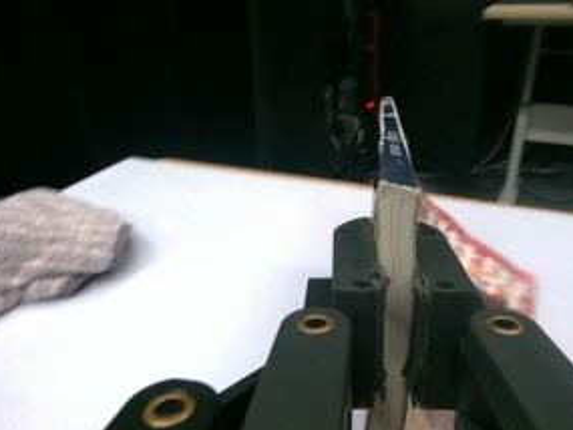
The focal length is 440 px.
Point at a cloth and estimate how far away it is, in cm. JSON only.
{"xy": [37, 240], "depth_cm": 34.1}
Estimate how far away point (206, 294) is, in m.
0.35
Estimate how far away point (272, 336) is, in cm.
30.6
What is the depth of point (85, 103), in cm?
118.6
